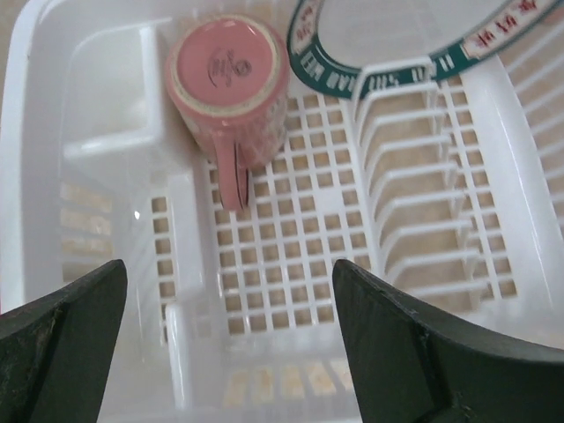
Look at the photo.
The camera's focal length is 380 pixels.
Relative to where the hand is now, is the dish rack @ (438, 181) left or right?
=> right
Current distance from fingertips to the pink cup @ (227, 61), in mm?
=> 164 millimeters
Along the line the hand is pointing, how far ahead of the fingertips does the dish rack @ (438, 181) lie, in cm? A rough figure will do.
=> 17 centimeters
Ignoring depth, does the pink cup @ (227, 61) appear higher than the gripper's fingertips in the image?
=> yes
